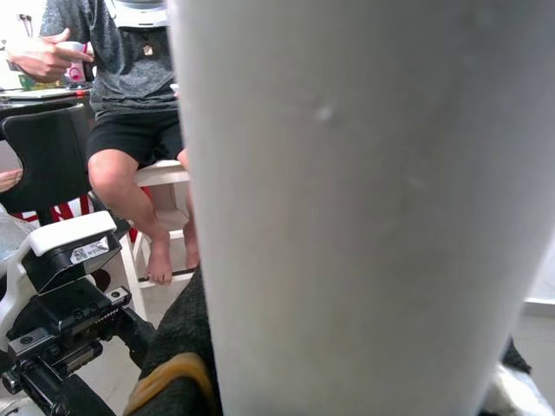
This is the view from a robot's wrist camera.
Which is closer to where the photo was taken from, the surface at [450, 302] or the surface at [155, 89]?
Going with the surface at [450, 302].
Which is closer to where the photo was taken from, the surface at [130, 124] or the surface at [230, 250]?
Going with the surface at [230, 250].
Which is closer to where the photo was taken from, the surface at [138, 347] or the surface at [166, 163]?
Going with the surface at [138, 347].
How far is the surface at [116, 173] from where the picture was taken?
It's about 888 mm away.
I need the actual distance from the surface at [450, 302] to the surface at [116, 173], not the on-screen one.
roughly 945 mm
How far is the surface at [155, 89] from the surface at [230, 250]?
Close to 1045 mm.
